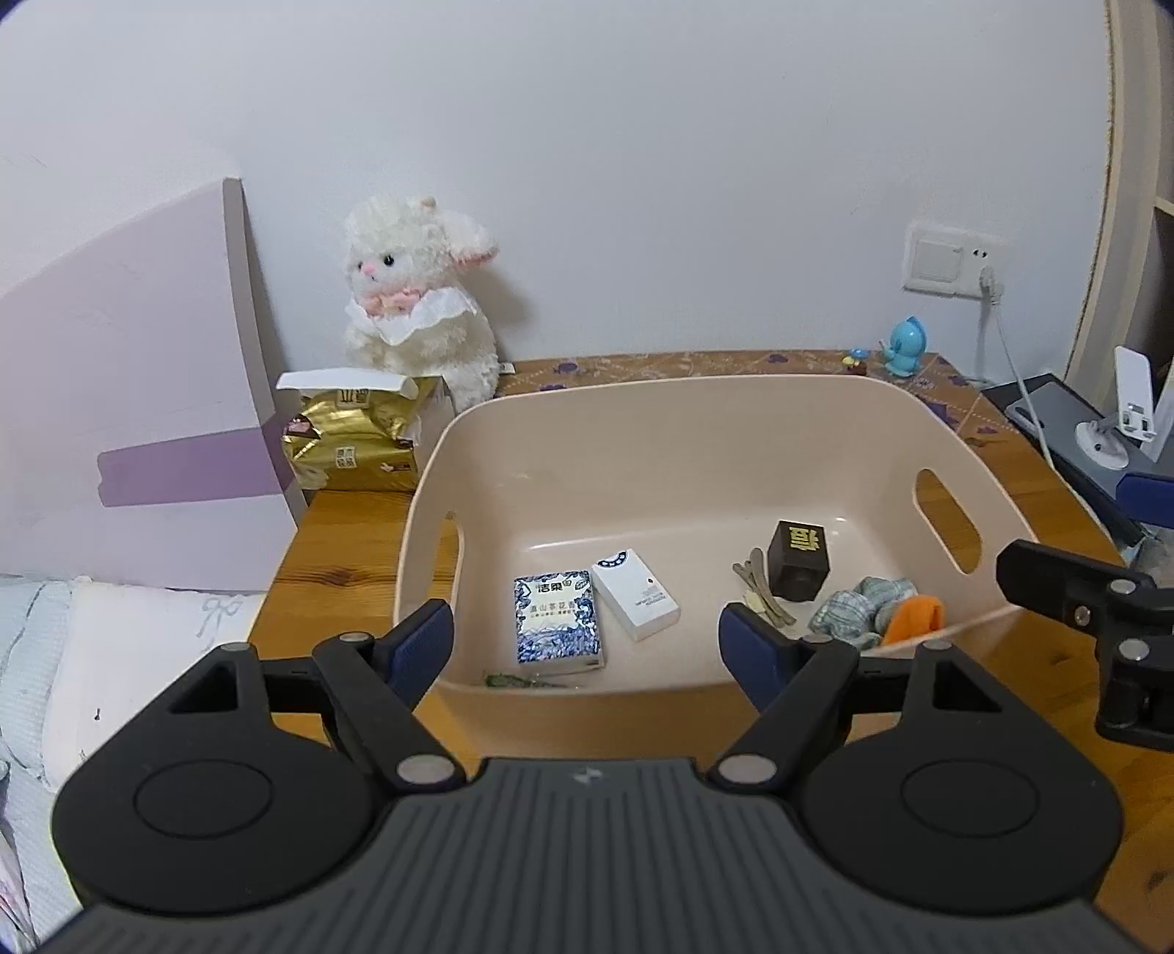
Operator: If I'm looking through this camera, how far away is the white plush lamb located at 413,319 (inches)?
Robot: 18.0 inches
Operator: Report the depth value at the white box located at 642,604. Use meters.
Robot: 0.324 meters
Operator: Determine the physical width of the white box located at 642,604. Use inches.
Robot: 1.3 inches
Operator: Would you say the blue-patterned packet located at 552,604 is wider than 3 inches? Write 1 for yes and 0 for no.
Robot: 0
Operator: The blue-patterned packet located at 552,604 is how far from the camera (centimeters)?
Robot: 31.7 centimeters
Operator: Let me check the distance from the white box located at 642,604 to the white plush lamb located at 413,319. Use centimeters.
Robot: 31.8 centimeters
